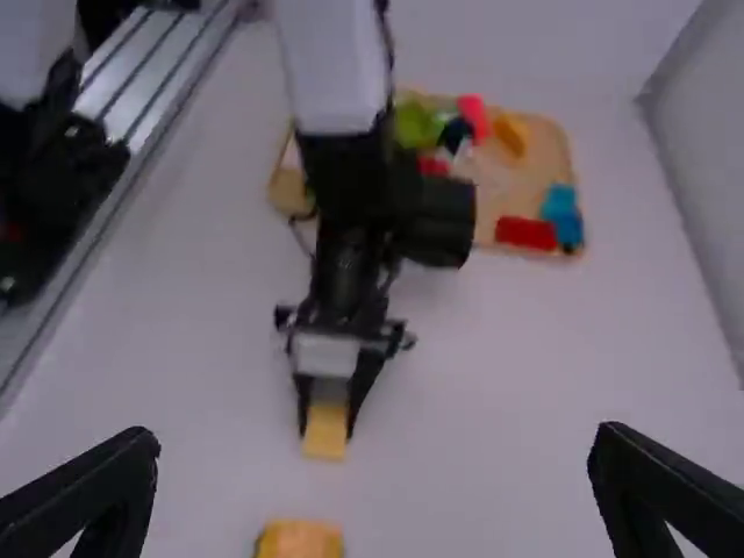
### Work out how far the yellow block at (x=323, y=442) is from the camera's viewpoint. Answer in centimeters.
36.3 centimeters.

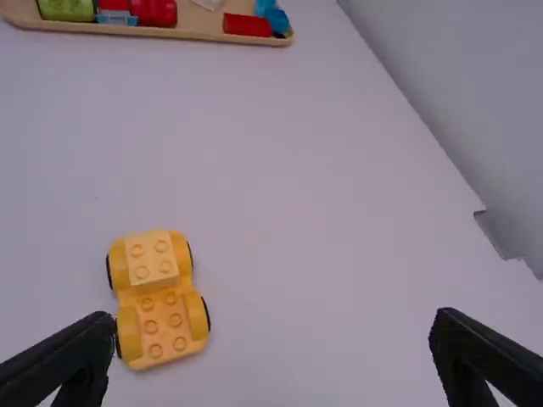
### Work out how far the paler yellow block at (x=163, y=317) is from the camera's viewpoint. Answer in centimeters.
22.9 centimeters.

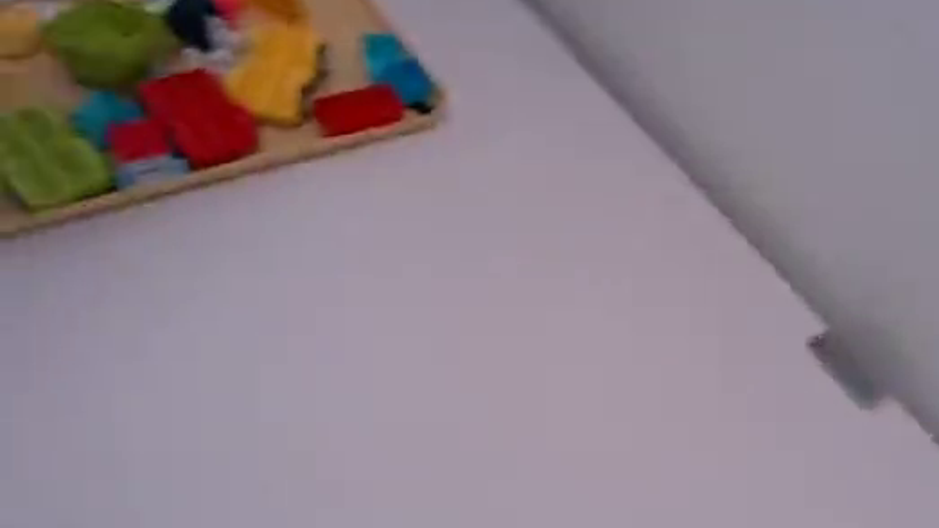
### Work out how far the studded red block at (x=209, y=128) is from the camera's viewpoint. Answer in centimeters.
51.5 centimeters.

